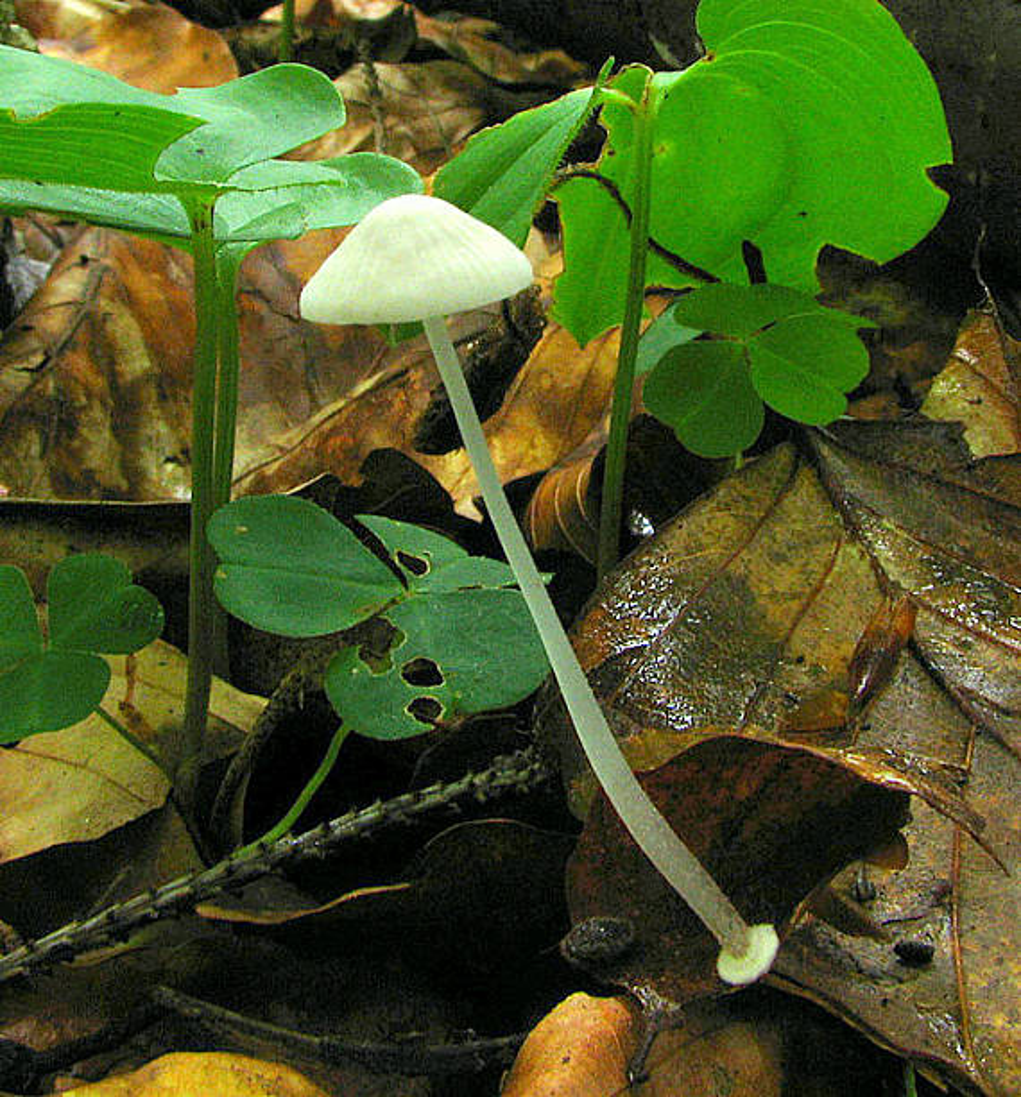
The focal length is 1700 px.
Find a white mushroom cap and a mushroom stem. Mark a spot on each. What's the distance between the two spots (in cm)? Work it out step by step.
White mushroom cap: pixel (414, 265), depth ≈ 13.9 cm
Mushroom stem: pixel (590, 714), depth ≈ 15.1 cm
Gap across the image ≈ 4.1 cm
Depth gap = 15.1 - 13.9 = 1.2 cm
Distance = sqrt(gap across the image^2 + depth gap^2) = sqrt(4.1^2 + 1.2^2) = 4.3 cm
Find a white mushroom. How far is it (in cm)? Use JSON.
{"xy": [436, 287], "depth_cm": 13.8}
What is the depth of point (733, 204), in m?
0.206
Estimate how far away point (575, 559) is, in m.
0.218
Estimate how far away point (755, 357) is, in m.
0.209
